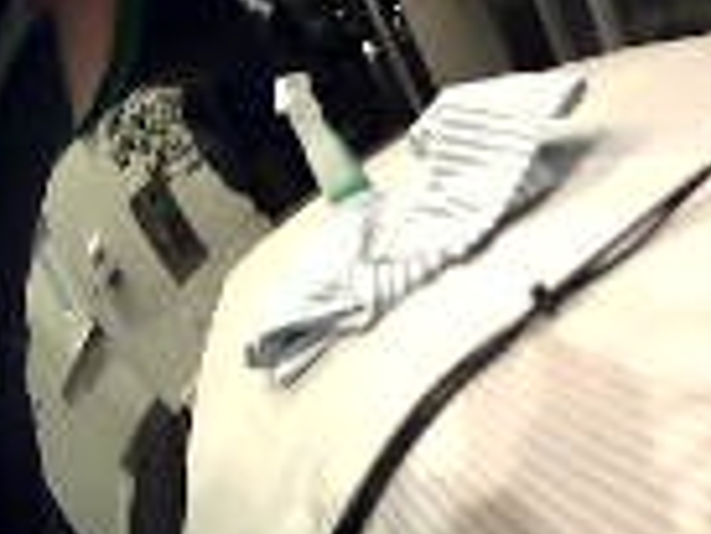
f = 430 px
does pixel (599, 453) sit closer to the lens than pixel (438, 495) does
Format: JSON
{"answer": true}
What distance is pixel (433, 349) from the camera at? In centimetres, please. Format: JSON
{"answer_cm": 19.9}
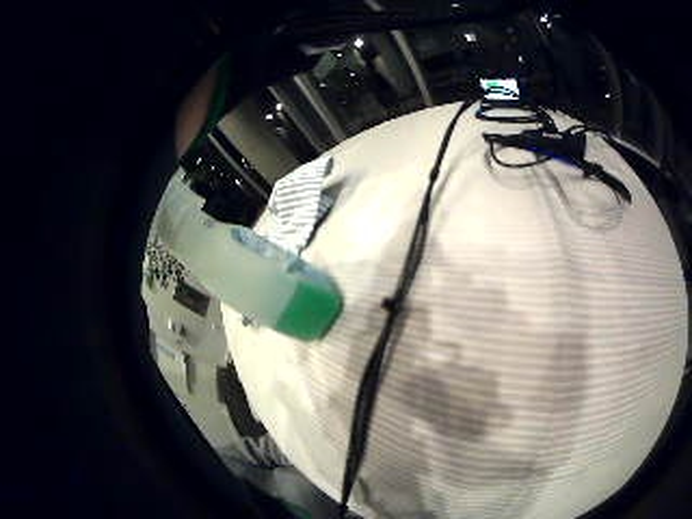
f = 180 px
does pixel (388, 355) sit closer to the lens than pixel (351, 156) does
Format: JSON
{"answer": true}
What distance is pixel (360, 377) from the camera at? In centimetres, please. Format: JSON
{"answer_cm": 10.5}
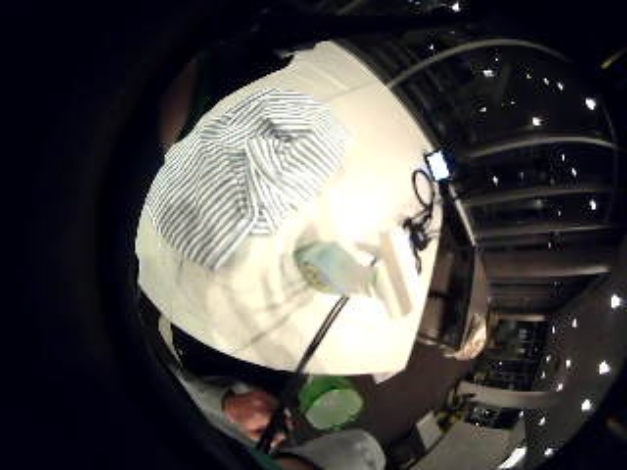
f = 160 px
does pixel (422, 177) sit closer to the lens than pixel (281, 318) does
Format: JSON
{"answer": false}
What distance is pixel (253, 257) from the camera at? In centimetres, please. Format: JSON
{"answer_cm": 19.9}
